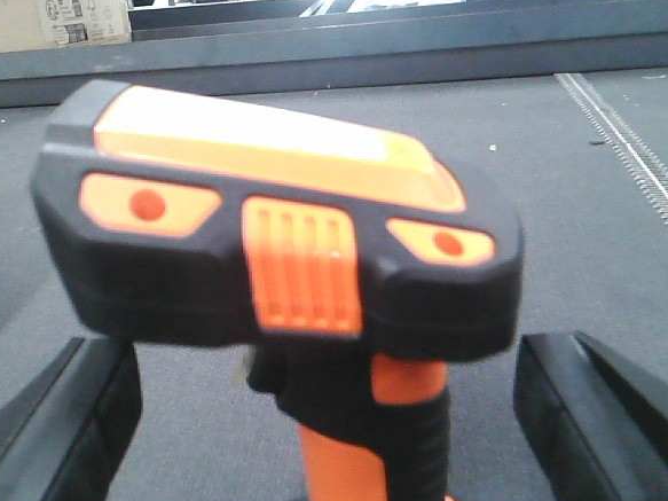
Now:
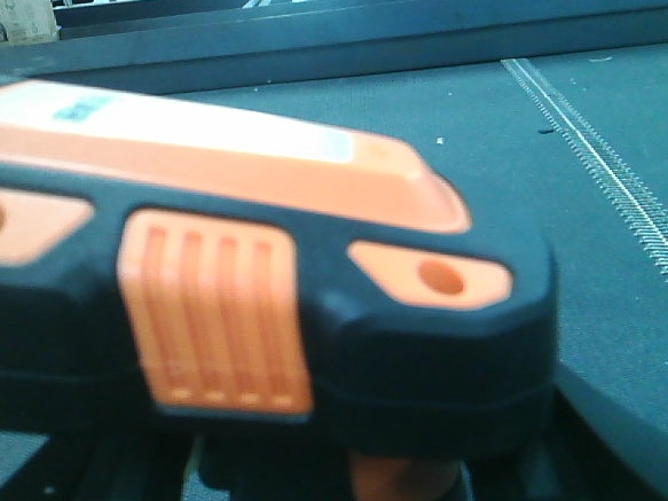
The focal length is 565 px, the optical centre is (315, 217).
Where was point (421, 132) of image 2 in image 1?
[474, 139]
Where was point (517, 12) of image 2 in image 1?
[573, 28]
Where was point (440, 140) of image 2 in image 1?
[493, 147]
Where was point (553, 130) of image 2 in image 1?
[604, 142]
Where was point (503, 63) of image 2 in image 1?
[557, 77]
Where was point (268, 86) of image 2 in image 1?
[327, 91]
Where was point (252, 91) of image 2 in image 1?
[312, 95]
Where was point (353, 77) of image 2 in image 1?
[409, 85]
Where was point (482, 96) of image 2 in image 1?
[535, 108]
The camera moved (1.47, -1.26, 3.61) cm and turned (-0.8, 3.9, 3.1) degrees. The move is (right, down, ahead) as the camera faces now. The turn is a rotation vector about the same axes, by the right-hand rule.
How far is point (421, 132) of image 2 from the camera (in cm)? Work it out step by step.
Match in image 1: (474, 139)
Lens distortion: small
Without the rotation = (474, 139) rotated by (0.8, -3.9, -3.1) degrees = (429, 125)
Parallax in x = 429 - 421 = 8 px, too small to triangulate
Depth ≈ 52.8 cm
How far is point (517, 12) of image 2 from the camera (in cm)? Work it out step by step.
Match in image 1: (573, 28)
Lens distortion: small
Without the rotation = (573, 28) rotated by (0.8, -3.9, -3.1) degrees = (519, 12)
Parallax in x = 519 - 517 = 2 px, too small to triangulate
Depth ≈ 65.7 cm
